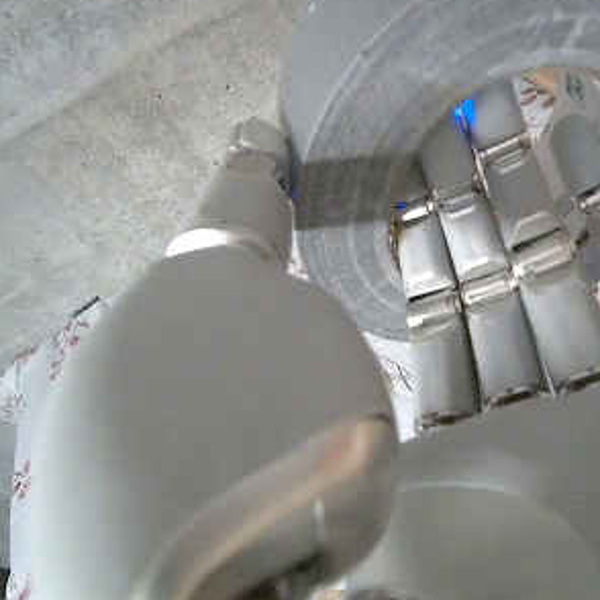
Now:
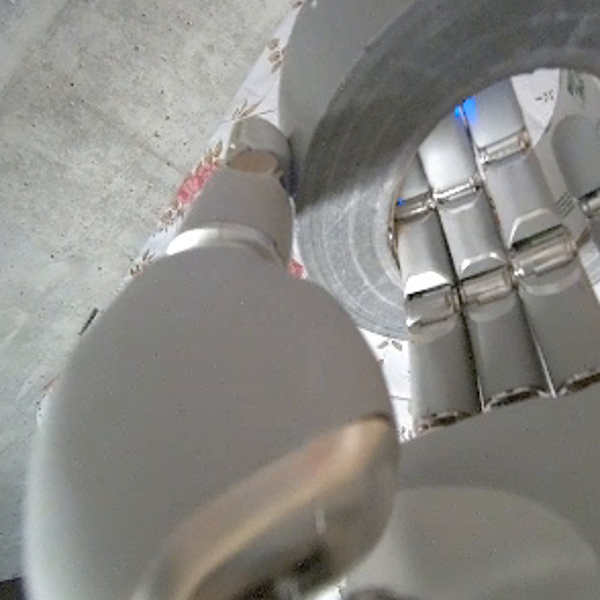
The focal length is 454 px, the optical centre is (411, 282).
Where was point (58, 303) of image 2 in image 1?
[65, 281]
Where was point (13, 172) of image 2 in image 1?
[78, 151]
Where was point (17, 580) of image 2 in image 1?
out of view
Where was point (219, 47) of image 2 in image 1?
hidden
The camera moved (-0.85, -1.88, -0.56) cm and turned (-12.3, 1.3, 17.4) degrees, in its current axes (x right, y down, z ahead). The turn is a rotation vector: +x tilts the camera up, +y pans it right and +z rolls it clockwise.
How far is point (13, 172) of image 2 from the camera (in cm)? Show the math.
In image 1: (78, 151)
Lens distortion: small, but non-square pixels can throw off triangulation
Depth ≈ 69.8 cm
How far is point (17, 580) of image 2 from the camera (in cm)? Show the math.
In image 1: out of view, so can't triangulate
Depth ≈ 115.1 cm
